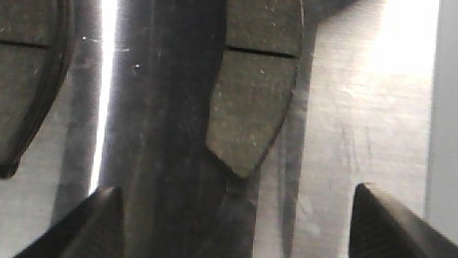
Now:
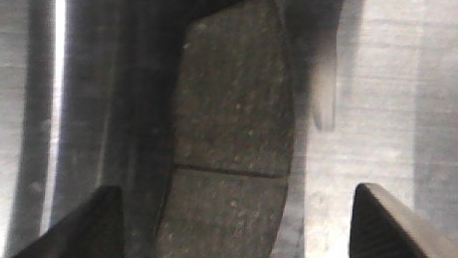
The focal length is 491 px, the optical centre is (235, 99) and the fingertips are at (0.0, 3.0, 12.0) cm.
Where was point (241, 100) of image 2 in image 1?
[268, 3]
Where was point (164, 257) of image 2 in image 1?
[215, 108]
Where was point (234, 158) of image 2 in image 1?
[263, 40]
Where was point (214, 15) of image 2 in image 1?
out of view
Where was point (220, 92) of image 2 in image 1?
out of view
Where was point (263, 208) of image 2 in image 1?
[281, 75]
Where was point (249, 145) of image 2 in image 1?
[273, 32]
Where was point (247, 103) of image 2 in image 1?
[272, 5]
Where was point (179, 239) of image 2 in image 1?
[225, 96]
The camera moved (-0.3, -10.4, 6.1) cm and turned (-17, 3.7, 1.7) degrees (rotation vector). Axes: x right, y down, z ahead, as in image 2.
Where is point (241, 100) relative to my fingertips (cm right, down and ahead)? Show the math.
In image 1: (268, 3)
Lens distortion: small
Without the rotation = (268, 3) rotated by (17, -3.7, -1.7) degrees = (232, -163)
Disparity in y = -163 − 100 = -263 px
Pixels from centre = -163 − 99 = -262 px
Depth = (focal length × move down − pixels from centre × move ahead) ÷ disparity = (491 × (-10.4) − (-262) × 6.1) ÷ (-263) = (-5106.4 − (-1598.2)) ÷ (-263) = -3508.2 ÷ (-263) = 13.3 cm
Right of the camera = (x − centre x) × depth ÷ focal length = (241 − 235) × 13.3 ÷ 491 = 0.2 cm
Down from the camera = (y − centre y) × depth ÷ focal length = (100 − 99) × 13.3 ÷ 491 = 0.0 cm
Offset = (right, down, depth) − fingertips = (0.2, 0.0, 13.3) − (0.0, 3.0, 12.0) = (0.2, -3.0, 1.3) cm
Between the fingers? no
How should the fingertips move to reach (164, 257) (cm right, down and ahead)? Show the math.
In image 1: (215, 108)
Lens distortion: small
Without the rotation = (215, 108) rotated by (17, -3.7, -1.7) degrees = (179, -41)
Disparity in y = -41 − 257 = -298 px
Pixels from centre = -41 − 99 = -140 px
Depth = (focal length × move down − pixels from centre × move ahead) ÷ disparity = (491 × (-10.4) − (-140) × 6.1) ÷ (-298) = (-5106.4 − (-854)) ÷ (-298) = -4252.4 ÷ (-298) = 14.3 cm
Right of the camera = (x − centre x) × depth ÷ focal length = (164 − 235) × 14.3 ÷ 491 = -2.1 cm
Down from the camera = (y − centre y) × depth ÷ focal length = (257 − 99) × 14.3 ÷ 491 = 4.6 cm
Offset = (right, down, depth) − fingertips = (-2.1, 4.6, 14.3) − (0.0, 3.0, 12.0) = (-2.1, 1.6, 2.3) cm
Between the fingers? no
